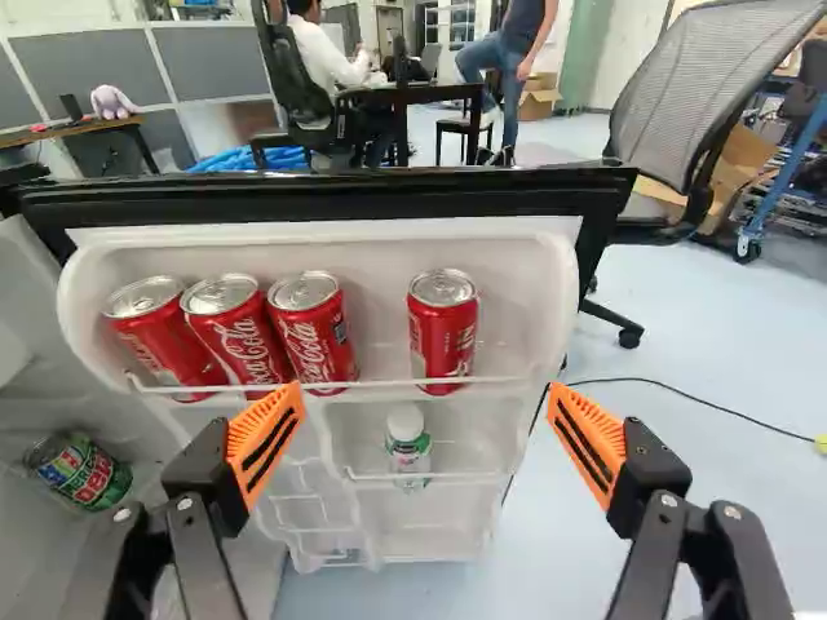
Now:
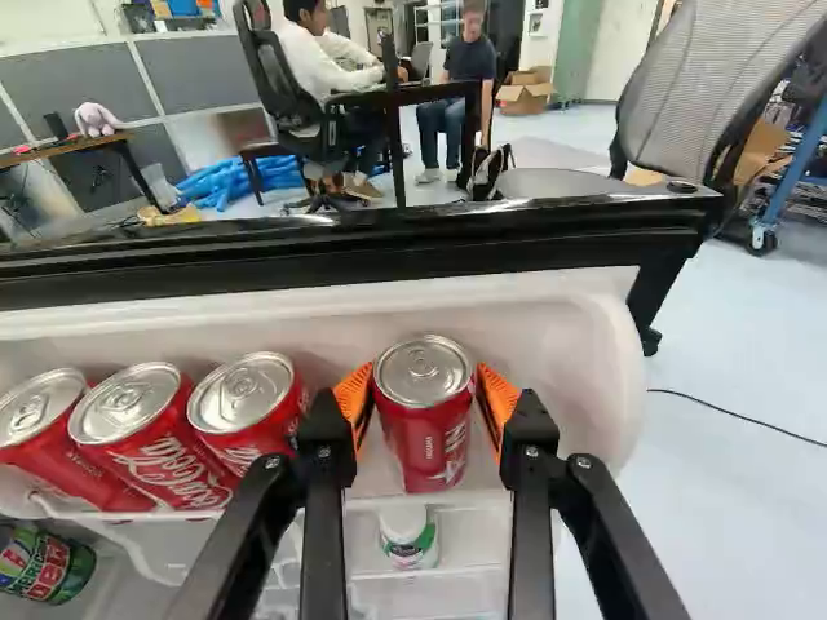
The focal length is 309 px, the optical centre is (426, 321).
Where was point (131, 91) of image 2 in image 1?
[145, 76]
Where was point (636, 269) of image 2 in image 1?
[580, 219]
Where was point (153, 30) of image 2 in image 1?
[169, 18]
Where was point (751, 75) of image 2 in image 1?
[730, 88]
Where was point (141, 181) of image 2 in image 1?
[152, 165]
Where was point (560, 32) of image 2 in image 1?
[568, 41]
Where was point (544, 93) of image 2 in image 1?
[549, 99]
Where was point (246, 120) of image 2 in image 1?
[255, 111]
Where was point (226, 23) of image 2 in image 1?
[240, 15]
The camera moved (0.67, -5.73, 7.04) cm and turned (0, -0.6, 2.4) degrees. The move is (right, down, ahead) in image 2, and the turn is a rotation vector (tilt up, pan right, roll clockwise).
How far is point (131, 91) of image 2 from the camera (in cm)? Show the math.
Match in image 1: (145, 76)
Lens distortion: too large to triangulate
Estimated depth ≈ 228.8 cm
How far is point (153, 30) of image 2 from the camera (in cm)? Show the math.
Match in image 1: (169, 18)
Lens distortion: too large to triangulate
Estimated depth ≈ 232.4 cm
